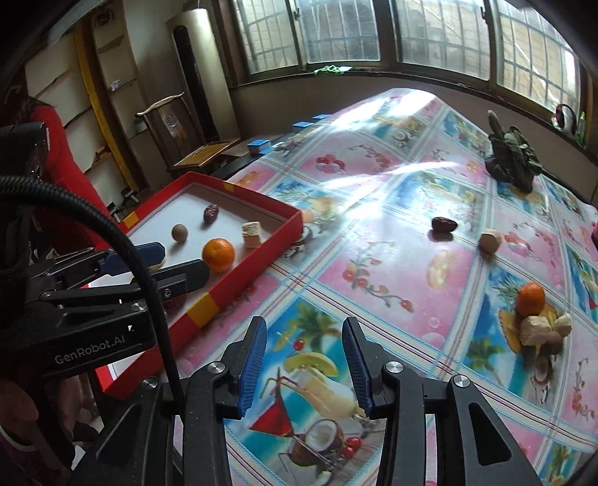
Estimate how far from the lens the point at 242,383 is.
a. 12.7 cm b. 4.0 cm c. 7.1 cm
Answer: c
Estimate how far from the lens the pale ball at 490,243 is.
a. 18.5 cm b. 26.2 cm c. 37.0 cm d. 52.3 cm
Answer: a
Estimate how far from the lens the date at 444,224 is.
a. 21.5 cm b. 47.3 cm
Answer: a
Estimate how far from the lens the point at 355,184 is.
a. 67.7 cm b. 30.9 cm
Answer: b
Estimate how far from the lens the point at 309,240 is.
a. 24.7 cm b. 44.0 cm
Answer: a
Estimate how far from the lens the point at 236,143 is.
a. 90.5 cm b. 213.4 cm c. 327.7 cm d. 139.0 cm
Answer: d
